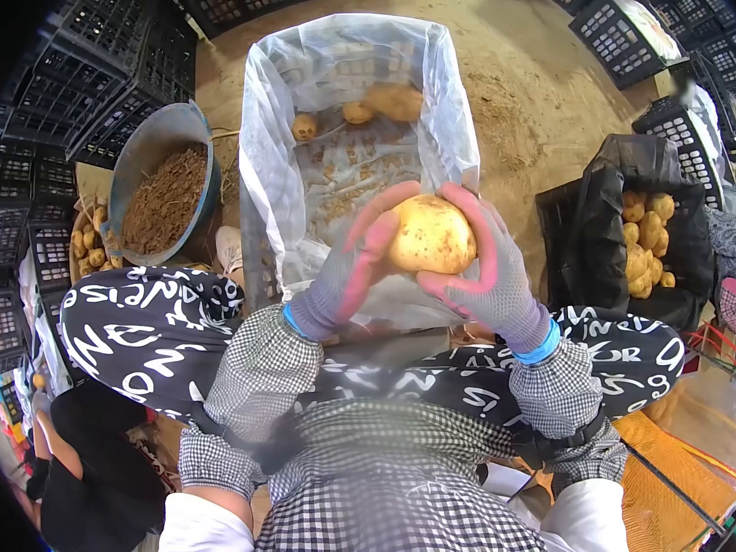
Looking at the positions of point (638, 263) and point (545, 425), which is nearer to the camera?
point (545, 425)

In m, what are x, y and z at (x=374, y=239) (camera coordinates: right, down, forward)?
(0.005, -0.031, 0.237)

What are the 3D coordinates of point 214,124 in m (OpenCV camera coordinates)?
(-0.464, -0.445, 0.663)

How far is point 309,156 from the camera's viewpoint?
62.1cm

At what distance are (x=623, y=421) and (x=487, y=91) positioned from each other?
90.0 cm

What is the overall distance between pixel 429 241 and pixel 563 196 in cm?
53.1

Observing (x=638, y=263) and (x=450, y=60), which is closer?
(x=450, y=60)

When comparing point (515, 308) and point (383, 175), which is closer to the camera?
point (515, 308)

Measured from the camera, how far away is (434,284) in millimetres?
241

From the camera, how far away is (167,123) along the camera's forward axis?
1.769 ft

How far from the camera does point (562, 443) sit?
23.4 cm

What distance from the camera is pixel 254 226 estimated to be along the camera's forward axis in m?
0.390

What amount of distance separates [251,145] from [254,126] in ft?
0.104

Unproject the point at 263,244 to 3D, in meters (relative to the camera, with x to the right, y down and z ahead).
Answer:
(-0.162, -0.048, 0.416)

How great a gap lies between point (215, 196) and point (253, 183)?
360mm

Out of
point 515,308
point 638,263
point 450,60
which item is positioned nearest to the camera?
point 515,308

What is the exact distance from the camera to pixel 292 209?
0.535m

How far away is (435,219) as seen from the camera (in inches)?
8.83

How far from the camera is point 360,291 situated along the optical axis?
0.827 ft

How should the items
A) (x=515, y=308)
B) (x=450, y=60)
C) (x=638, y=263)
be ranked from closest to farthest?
(x=515, y=308) < (x=450, y=60) < (x=638, y=263)

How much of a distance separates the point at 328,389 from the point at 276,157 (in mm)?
368

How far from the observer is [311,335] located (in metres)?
0.273

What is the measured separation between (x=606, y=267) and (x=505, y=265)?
334 mm
